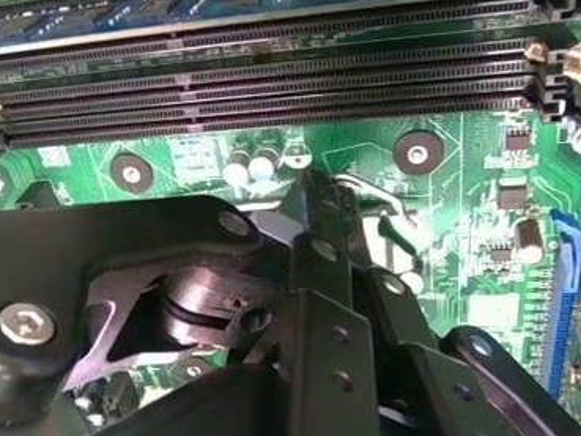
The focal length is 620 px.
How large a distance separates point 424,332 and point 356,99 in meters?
0.058

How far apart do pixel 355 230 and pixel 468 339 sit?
3.3cm

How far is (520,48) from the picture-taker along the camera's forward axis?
0.133 meters

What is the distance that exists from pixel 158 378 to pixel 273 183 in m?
0.093

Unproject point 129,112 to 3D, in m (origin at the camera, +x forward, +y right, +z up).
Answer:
(0.154, -0.040, 0.026)

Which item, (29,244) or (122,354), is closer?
(29,244)

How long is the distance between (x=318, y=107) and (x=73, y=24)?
0.187 ft

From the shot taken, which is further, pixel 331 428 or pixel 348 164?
pixel 348 164

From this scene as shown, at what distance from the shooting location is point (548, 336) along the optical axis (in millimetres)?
179

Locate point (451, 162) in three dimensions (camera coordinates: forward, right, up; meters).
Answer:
(0.157, 0.040, 0.014)

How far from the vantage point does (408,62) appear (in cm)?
13.9

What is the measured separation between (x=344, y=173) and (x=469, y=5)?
0.168 feet

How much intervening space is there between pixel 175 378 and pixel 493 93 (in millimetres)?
141

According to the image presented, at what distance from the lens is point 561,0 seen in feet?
0.395

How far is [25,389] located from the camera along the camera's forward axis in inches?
2.71

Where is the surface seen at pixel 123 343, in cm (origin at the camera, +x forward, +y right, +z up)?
(11.0, -3.0, -2.3)

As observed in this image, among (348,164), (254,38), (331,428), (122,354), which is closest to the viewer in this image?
(331,428)

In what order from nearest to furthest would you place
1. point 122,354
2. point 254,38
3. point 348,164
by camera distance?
1. point 122,354
2. point 254,38
3. point 348,164

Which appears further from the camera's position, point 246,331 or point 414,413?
point 246,331

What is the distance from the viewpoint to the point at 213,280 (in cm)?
11.0

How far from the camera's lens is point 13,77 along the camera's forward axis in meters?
0.155

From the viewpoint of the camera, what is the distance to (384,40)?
0.465 feet

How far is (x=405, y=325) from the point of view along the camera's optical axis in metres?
0.114
